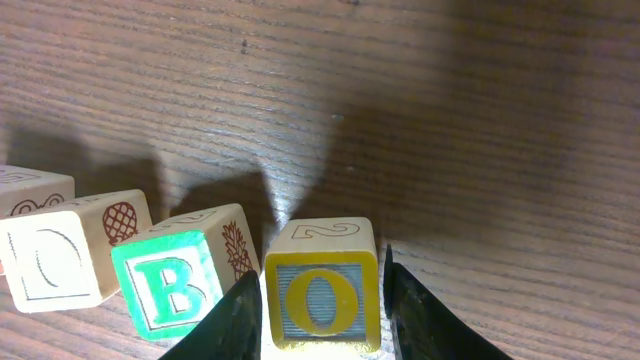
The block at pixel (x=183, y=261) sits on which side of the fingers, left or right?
left
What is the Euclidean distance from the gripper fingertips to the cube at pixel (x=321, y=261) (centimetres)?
1.8 centimetres
